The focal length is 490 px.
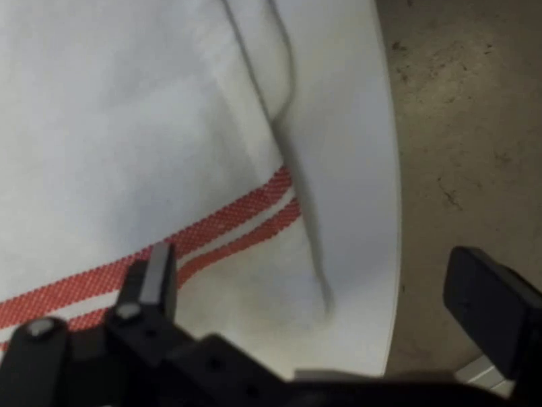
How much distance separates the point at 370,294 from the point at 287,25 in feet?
0.387

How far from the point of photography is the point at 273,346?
0.223 m

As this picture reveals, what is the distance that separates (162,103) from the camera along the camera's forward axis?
167mm

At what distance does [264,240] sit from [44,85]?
0.320ft

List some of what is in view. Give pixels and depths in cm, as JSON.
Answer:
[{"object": "floor", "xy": [491, 131], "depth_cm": 96.3}]

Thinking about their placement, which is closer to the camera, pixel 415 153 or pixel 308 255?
pixel 308 255

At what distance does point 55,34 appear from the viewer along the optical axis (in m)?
0.152

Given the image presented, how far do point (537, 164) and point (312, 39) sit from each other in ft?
3.223

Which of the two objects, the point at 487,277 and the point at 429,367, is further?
the point at 429,367

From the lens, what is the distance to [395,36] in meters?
0.848

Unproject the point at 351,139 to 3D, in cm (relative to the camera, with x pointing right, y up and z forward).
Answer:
(2.9, 2.3, 18.4)

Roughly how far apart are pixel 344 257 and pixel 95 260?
100mm

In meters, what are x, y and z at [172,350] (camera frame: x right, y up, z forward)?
(-0.020, -0.029, 0.097)

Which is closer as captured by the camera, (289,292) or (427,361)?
(289,292)

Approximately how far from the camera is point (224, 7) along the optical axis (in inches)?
6.13

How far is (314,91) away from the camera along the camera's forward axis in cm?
17.4

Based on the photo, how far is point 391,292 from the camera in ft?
0.723

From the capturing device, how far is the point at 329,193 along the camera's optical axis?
194 mm
